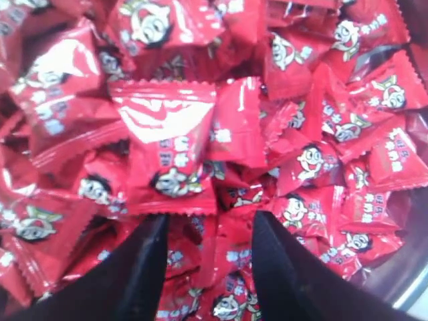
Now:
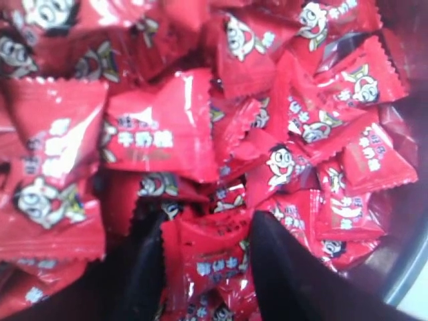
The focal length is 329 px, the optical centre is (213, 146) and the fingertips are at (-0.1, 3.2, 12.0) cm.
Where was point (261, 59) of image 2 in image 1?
[299, 69]
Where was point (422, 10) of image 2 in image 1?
out of view
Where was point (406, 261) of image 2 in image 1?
[424, 264]
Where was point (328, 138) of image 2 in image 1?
[358, 138]
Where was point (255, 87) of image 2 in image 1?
[293, 92]
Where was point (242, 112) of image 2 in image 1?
[281, 113]
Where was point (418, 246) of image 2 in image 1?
out of view
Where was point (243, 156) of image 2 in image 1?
[280, 150]
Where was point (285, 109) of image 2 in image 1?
[319, 112]
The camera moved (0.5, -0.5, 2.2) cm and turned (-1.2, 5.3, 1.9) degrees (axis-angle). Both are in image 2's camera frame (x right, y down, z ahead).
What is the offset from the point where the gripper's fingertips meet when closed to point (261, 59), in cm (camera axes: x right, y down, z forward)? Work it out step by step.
Match in image 1: (299, 69)
Lens distortion: small
Without the rotation = (299, 69) rotated by (1.2, -5.3, -1.9) degrees = (265, 61)
Shift in x = 265 − 261 = 4 px, too small to triangulate
Depth ≈ 10.2 cm
Right of the camera = (x − centre x) × depth / focal length = (261 − 213) × 10.2 / 329 = 1.5 cm
Down from the camera = (y − centre y) × depth / focal length = (59 − 146) × 10.2 / 329 = -2.7 cm
From the fingertips = (right, down, depth) − fingertips = (1.5, -2.7, 10.2) − (-0.1, 3.2, 12.0) = (1.6, -5.9, -1.8) cm
Would the fingertips close on that exact spot? no
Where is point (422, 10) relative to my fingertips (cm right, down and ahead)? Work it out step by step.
Match in image 1: out of view, so can't triangulate
Depth ≈ 12.3 cm
Right of the camera = (x − centre x) × depth / focal length = (422 − 213) × 12.3 / 329 = 7.8 cm
Down from the camera = (y − centre y) × depth / focal length = (10 − 146) × 12.3 / 329 = -5.1 cm
From the fingertips = (right, down, depth) − fingertips = (7.8, -5.1, 12.3) − (-0.1, 3.2, 12.0) = (7.9, -8.3, 0.3) cm
Would the fingertips close on that exact spot? no
